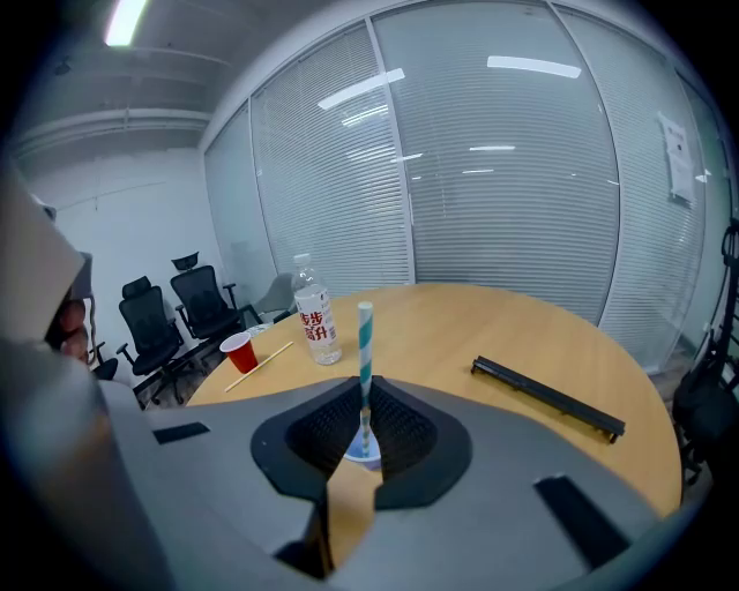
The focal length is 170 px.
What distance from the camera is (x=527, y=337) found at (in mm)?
313

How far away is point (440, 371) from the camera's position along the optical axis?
11.57 inches

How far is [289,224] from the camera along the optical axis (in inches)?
44.73

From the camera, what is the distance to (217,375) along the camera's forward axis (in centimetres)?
32.9

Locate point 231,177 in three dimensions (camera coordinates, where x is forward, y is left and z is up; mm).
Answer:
(1233, 1323, 1116)

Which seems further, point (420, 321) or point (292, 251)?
point (292, 251)

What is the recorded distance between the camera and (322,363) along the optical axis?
0.352 m

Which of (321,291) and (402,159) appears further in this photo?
(402,159)

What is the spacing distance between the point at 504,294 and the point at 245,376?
81.0cm

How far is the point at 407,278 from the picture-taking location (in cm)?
92.3

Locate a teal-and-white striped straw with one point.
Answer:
[366,352]

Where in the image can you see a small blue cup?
[364, 454]

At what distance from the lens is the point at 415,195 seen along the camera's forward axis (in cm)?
74.8

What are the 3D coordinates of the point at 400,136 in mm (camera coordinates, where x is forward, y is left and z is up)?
(652, -148, 736)

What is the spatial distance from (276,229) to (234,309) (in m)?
1.194

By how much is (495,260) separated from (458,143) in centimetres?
54.9

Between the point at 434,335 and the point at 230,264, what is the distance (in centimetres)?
232.2

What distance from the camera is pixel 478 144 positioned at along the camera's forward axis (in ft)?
1.745
